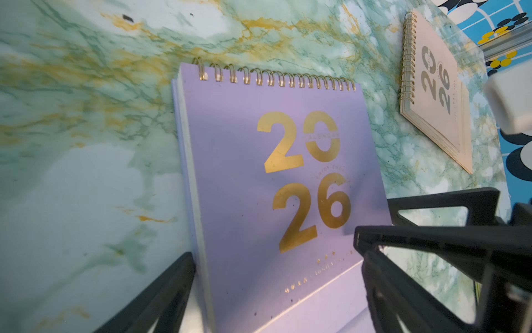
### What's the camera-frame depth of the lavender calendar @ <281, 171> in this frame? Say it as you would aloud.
Five inches

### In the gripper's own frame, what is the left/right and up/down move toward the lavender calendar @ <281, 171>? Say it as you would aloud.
Zero inches right, then one inch up

